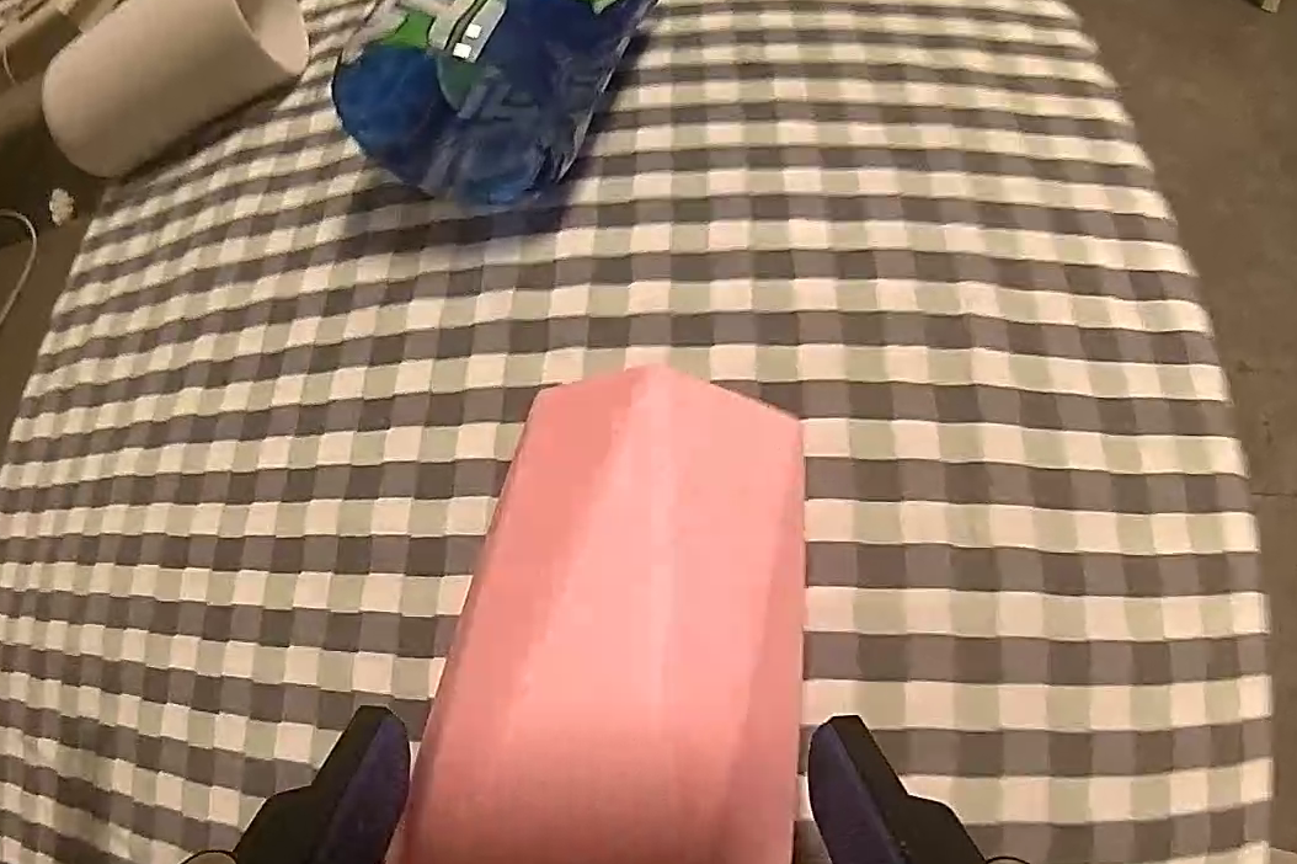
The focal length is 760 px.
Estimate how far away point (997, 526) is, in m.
0.143
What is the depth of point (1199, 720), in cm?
12.0
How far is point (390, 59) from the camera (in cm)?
14.2
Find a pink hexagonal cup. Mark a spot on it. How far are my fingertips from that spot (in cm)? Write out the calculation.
Where the fingertips would meet: pixel (615, 734), depth ≈ 12.9 cm
Pink hexagonal cup: pixel (587, 862), depth ≈ 9.2 cm
Forward = object depth − fingertip depth = 9.2 − 12.9 = -3.7 cm
Right of the fingertips ≈ -0.4 cm
Down from the fingertips ≈ 0.7 cm
Straight-line distance = √(forward² + right² + down²) = √((-3.7)² + (-0.4)² + 0.7²) = 3.8 cm
